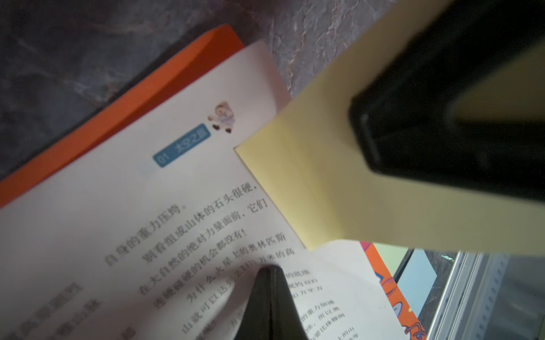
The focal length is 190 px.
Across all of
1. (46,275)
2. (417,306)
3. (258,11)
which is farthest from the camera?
(417,306)

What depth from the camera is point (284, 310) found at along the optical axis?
2.63 inches

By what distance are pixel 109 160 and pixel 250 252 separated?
0.07 metres

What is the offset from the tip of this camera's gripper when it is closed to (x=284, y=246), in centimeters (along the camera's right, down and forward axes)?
(0.7, -1.3, 0.2)

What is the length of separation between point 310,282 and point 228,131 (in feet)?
0.28

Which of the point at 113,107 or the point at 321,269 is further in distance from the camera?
the point at 321,269

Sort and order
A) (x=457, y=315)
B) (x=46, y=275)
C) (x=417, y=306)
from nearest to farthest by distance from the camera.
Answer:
(x=46, y=275), (x=417, y=306), (x=457, y=315)

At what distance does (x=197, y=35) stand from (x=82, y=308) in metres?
0.10

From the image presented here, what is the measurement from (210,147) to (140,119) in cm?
2.6

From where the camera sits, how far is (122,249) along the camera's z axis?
71 millimetres

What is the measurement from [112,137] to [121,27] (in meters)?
0.04

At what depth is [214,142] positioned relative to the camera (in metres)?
0.08

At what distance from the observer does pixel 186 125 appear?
0.243 ft

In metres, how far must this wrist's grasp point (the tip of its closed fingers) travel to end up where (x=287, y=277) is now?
0.01

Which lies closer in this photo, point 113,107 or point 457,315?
point 113,107

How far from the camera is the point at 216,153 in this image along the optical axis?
80 millimetres

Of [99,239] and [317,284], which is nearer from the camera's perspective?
[99,239]

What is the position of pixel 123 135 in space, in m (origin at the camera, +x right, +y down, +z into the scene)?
(-0.052, -0.011, 0.067)

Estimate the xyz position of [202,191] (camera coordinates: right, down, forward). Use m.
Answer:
(-0.028, 0.009, 0.079)

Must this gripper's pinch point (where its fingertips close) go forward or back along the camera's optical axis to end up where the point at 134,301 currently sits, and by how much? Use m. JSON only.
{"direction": "back", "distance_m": 0.021}

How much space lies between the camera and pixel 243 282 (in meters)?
0.09

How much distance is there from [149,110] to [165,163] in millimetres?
19

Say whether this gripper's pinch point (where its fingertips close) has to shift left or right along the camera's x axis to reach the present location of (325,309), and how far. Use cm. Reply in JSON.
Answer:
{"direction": "right", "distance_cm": 3.0}

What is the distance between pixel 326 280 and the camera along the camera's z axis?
0.10m

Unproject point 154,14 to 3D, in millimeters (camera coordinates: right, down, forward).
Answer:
(-44, -54, 71)

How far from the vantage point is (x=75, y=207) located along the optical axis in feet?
0.21

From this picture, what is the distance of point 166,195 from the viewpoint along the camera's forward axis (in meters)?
0.07
